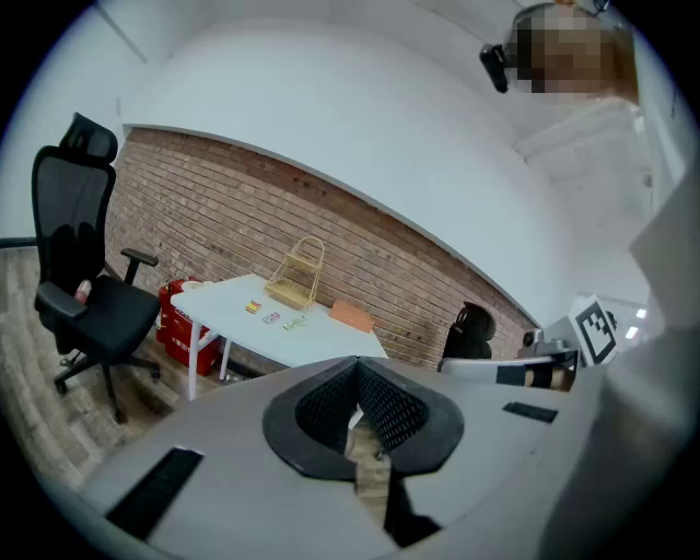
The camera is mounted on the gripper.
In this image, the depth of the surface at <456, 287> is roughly 1141 mm.
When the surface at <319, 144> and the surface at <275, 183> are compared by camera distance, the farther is the surface at <275, 183>.
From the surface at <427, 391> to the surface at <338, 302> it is 891 mm.
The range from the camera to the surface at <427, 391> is 63 mm.
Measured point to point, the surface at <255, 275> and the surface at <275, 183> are 570 mm apart.
